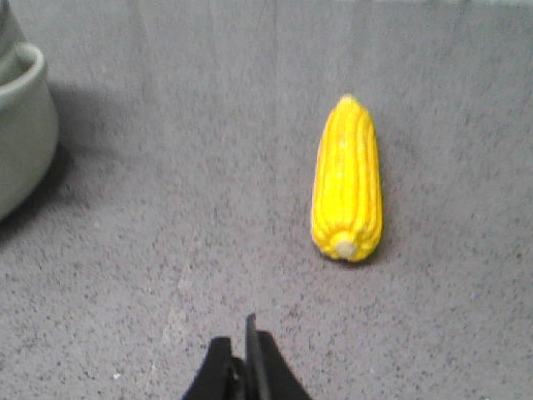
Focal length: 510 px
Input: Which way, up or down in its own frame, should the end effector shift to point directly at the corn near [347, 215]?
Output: Down.
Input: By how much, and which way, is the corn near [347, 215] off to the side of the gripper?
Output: 7.2 cm right.
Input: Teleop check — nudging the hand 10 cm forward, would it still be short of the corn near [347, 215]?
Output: Yes.
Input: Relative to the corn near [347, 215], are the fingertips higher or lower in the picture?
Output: Lower.
